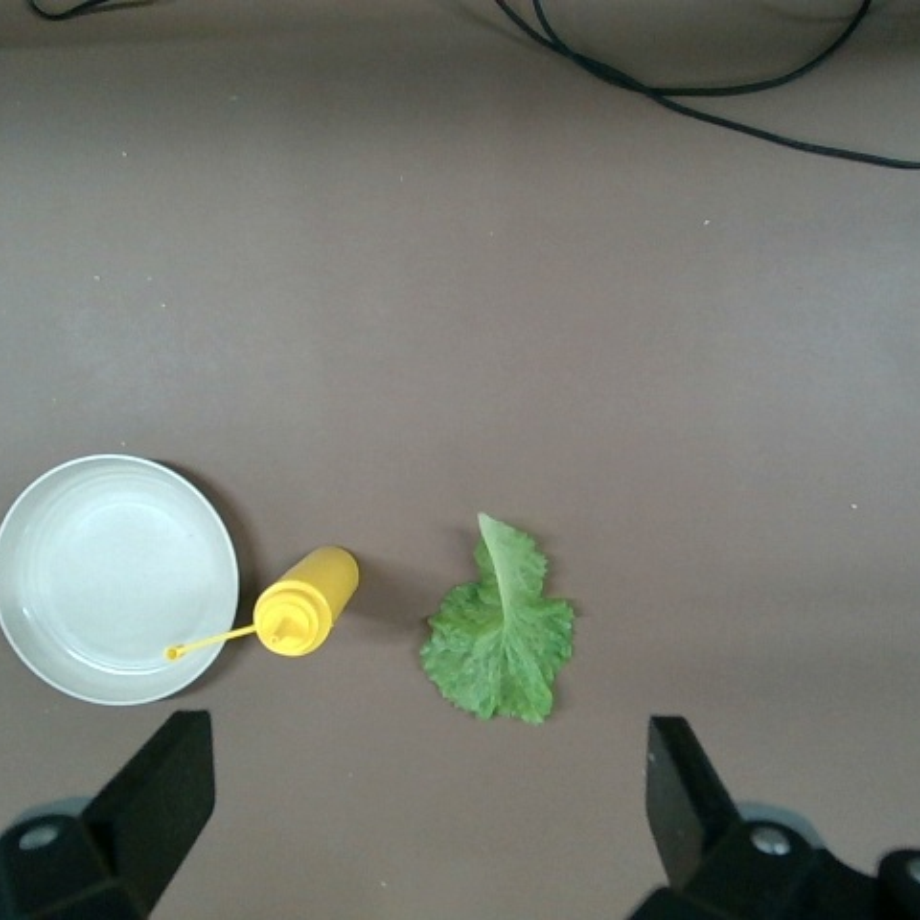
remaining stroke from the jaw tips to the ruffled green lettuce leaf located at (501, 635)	39.7 centimetres.
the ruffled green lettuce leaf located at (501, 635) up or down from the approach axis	Down.
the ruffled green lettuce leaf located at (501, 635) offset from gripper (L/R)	Right: 2.6 centimetres.
